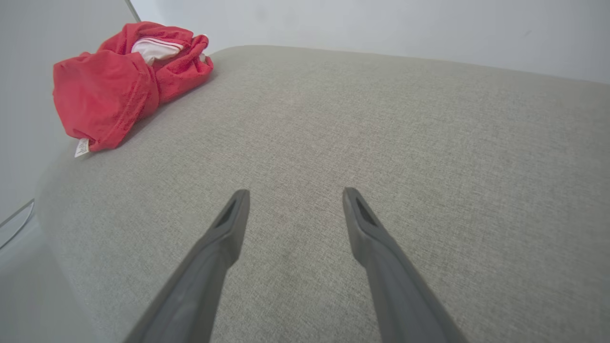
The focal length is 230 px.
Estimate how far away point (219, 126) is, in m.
0.274
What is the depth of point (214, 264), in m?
0.073
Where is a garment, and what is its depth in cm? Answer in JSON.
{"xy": [105, 90], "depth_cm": 28.2}
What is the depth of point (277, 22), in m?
0.615
